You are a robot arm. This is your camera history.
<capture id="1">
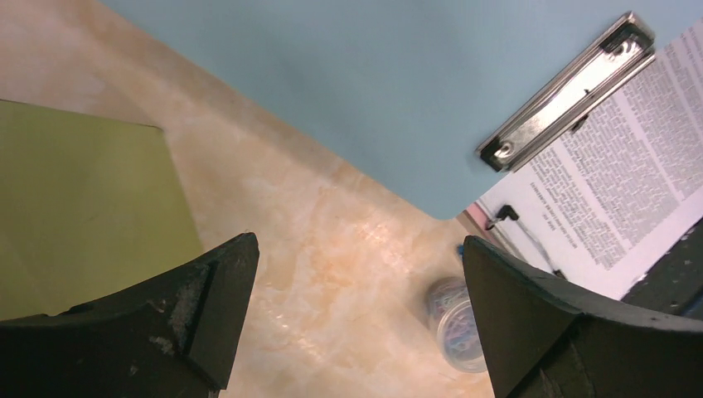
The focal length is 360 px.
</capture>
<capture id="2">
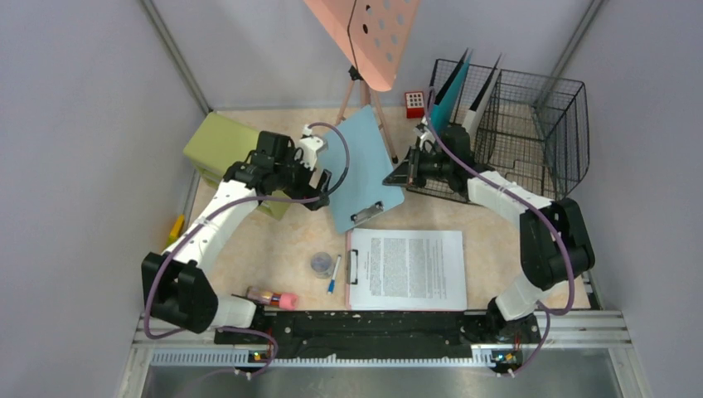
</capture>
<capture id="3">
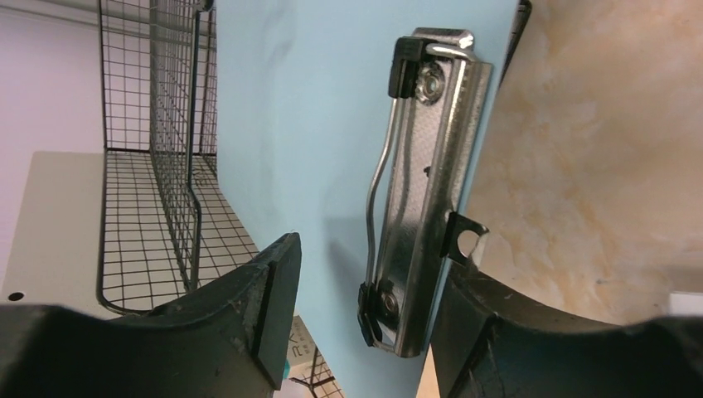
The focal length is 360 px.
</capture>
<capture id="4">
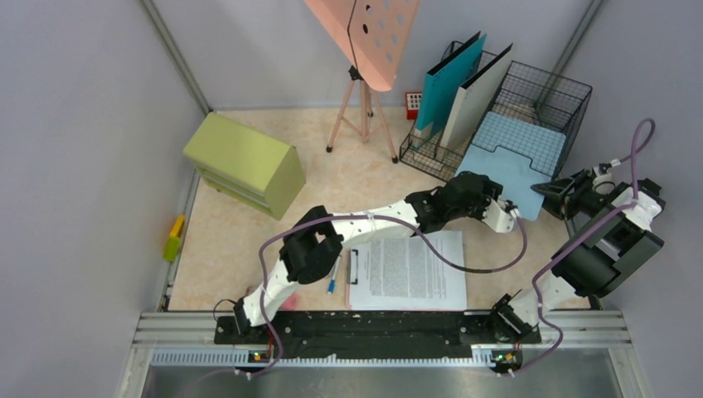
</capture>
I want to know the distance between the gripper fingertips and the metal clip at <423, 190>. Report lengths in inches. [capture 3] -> 2.2in
